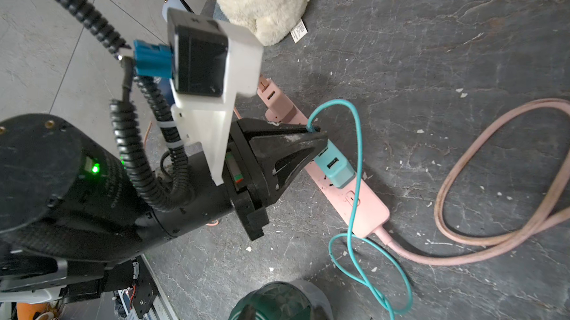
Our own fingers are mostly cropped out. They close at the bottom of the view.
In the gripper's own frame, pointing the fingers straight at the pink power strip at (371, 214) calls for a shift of 9.3 cm right and 4.3 cm down.
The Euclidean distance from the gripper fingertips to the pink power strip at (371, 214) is 17.6 cm.
